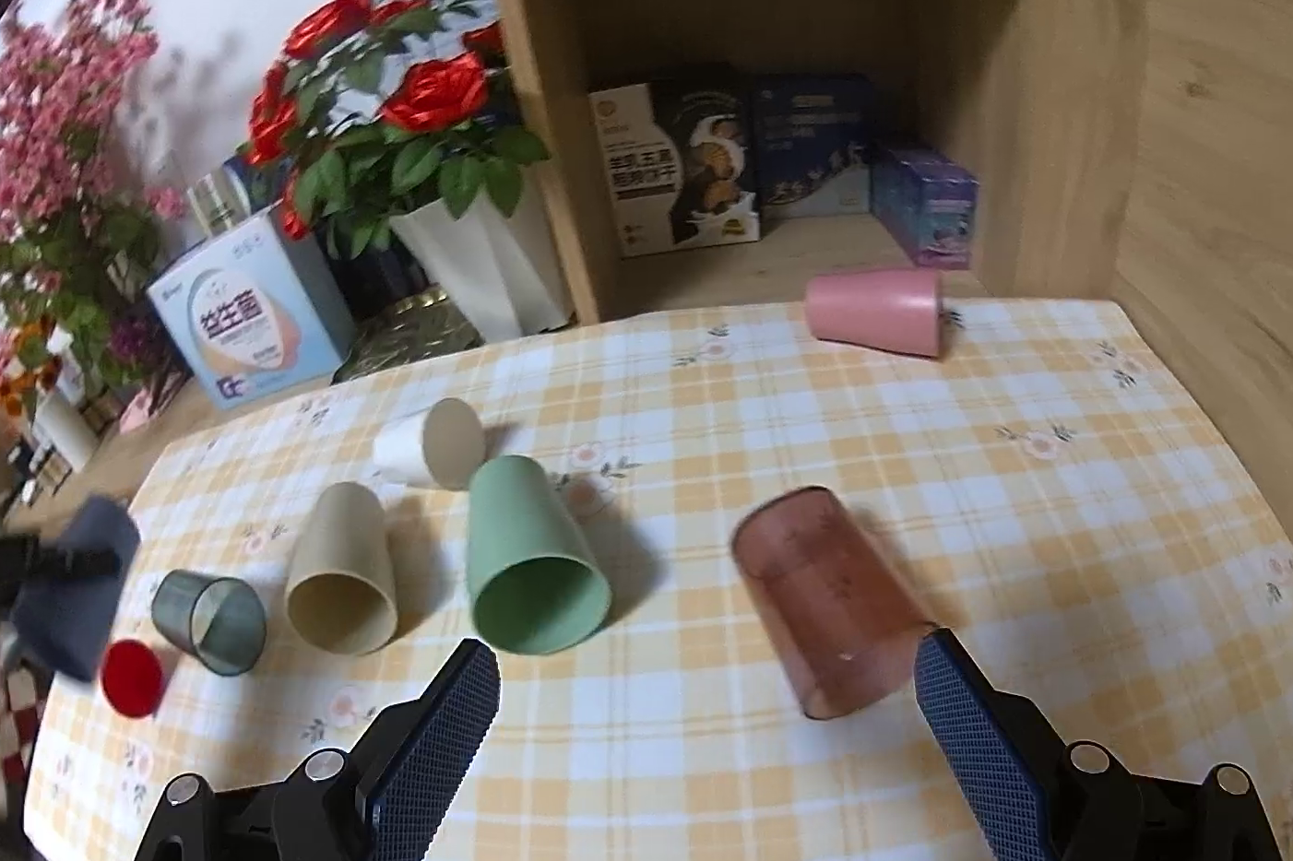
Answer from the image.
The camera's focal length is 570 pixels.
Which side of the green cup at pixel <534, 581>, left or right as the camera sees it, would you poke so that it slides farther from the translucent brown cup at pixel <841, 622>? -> right
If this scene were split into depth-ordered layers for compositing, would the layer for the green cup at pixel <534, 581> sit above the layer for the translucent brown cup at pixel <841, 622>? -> no
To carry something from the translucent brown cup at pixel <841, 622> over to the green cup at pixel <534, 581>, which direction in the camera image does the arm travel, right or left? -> left
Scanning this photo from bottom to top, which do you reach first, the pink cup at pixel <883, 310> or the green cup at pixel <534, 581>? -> the green cup
